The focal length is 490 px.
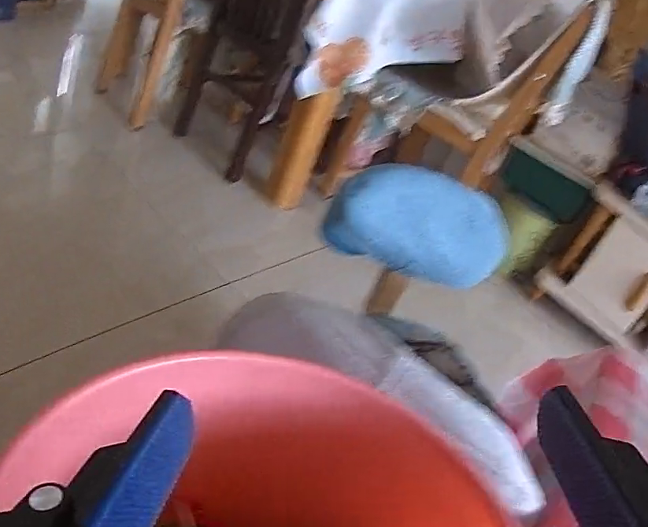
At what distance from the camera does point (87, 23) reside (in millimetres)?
2297

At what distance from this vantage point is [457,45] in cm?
115.1

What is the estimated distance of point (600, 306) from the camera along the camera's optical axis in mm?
1307

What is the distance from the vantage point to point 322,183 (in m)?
1.55

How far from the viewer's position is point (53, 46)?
1871mm

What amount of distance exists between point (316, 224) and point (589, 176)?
0.85 meters

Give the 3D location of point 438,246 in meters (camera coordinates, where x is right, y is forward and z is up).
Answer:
(0.144, 0.599, 0.022)

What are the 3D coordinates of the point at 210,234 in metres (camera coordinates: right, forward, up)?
(-0.281, 1.176, 0.072)

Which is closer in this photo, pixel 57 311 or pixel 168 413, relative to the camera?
pixel 168 413

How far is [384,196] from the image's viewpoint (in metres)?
0.56

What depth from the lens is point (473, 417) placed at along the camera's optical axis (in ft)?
0.92

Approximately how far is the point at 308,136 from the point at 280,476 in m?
1.13

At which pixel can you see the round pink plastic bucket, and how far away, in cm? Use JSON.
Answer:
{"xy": [367, 501], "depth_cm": 21.8}

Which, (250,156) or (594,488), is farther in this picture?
(250,156)

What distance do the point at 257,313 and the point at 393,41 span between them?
3.346 feet

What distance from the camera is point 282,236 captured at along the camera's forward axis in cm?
127.3

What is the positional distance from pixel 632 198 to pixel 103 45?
2360 mm

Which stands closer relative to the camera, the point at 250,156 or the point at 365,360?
the point at 365,360
